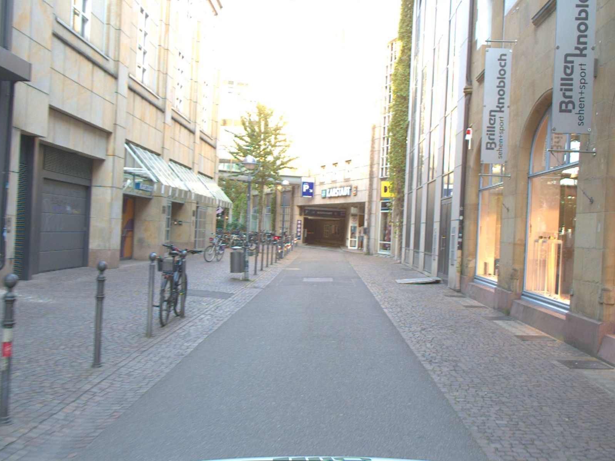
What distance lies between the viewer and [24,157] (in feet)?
44.6

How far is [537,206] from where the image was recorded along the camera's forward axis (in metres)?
11.7

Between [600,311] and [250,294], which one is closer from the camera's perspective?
[600,311]

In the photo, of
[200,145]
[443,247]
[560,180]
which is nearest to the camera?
[560,180]

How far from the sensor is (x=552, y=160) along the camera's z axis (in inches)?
421

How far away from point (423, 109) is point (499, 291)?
13669 mm

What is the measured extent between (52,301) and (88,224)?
25.6 feet

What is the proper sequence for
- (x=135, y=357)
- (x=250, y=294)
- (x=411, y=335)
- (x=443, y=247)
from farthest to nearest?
(x=443, y=247) > (x=250, y=294) > (x=411, y=335) > (x=135, y=357)

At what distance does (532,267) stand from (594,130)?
13.0 feet

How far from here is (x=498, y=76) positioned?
1223 cm

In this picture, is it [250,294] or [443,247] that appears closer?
[250,294]

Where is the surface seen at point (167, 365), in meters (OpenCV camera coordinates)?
(-1.55, 1.42, 6.81)

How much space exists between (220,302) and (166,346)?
489cm

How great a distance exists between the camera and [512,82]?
12.2 metres

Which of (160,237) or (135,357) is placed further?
(160,237)

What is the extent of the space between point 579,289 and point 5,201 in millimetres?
10196

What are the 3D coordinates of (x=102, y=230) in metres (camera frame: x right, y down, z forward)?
(-6.10, 0.00, 18.34)

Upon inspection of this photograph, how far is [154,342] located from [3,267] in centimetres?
545

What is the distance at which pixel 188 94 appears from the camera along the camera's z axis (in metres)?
28.0

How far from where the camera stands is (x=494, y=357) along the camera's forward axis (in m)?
7.68

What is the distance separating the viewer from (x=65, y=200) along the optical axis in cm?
1688

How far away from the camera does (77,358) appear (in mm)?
6816

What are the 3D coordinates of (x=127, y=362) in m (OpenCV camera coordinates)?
(-1.97, 1.39, 6.77)
